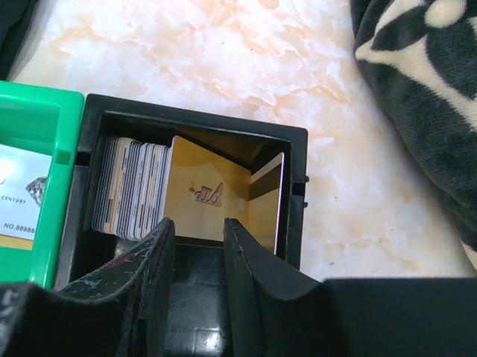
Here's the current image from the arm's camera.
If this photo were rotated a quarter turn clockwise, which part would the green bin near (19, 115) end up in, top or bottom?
top
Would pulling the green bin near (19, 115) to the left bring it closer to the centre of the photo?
no
